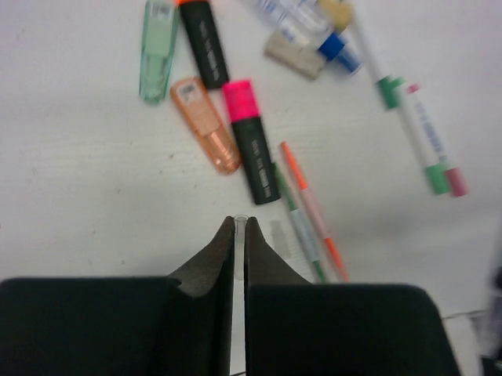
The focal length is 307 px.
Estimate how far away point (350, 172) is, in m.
0.320
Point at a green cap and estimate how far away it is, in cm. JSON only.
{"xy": [157, 51], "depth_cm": 26.8}
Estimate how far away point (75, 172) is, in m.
0.252
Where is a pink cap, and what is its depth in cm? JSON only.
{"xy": [241, 101], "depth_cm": 27.4}
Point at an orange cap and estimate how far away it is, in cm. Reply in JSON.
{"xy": [205, 126], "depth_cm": 27.4}
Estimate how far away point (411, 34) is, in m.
0.365
